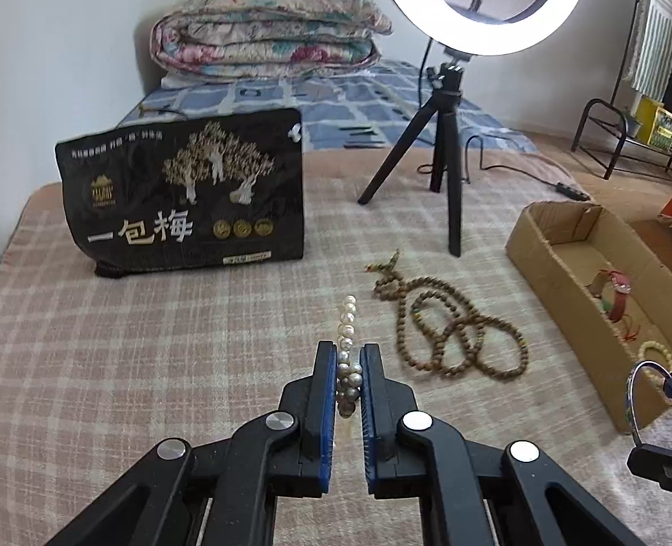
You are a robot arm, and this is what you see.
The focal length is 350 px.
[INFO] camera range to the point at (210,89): 85.4 cm
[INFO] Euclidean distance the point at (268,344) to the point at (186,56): 94.7 cm
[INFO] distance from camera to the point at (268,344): 27.2 cm
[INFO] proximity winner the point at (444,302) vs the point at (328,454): the point at (328,454)
